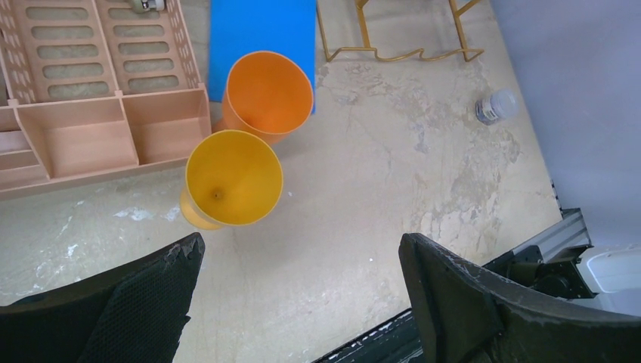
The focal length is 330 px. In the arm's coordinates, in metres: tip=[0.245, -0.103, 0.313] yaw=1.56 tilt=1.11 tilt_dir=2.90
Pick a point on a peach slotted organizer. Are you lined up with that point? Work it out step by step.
Peach slotted organizer: pixel (105, 113)
Where the gripper would land if lowered straight down: (220, 252)
Error right in the picture ≈ -0.137 m
Error up in the picture ≈ 0.141 m
Picture right, in the arm's axes = (cos(yaw), sin(yaw)) = (cos(1.56), sin(1.56)) = (0.011, 1.000)
Picture up, in the arm's axes = (-sin(yaw), cos(yaw)) = (-1.000, 0.011)
Move = error right · picture right + error up · picture up = -0.137 · (0.011, 1.000) + 0.141 · (-1.000, 0.011) = (-0.143, -0.135) m
New position = tip + move = (0.245, -0.103) + (-0.143, -0.135) = (0.102, -0.238) m
Distance to move = √((-0.143)² + (-0.135)²) = 0.197 m
Lined up (within 0.02 m)? 0.197 ≥ 0.02, so no
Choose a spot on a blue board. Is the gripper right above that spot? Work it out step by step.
Blue board: pixel (255, 26)
Where the gripper would land if lowered straight down: (220, 252)
Error right in the picture ≈ 0.021 m
Error up in the picture ≈ 0.327 m
Picture right, in the arm's axes = (cos(yaw), sin(yaw)) = (cos(1.56), sin(1.56)) = (0.011, 1.000)
Picture up, in the arm's axes = (-sin(yaw), cos(yaw)) = (-1.000, 0.011)
Move = error right · picture right + error up · picture up = 0.021 · (0.011, 1.000) + 0.327 · (-1.000, 0.011) = (-0.327, 0.025) m
New position = tip + move = (0.245, -0.103) + (-0.327, 0.025) = (-0.082, -0.078) m
Distance to move = √((-0.327)² + 0.025²) = 0.328 m
Lined up (within 0.02 m)? 0.328 ≥ 0.02, so no
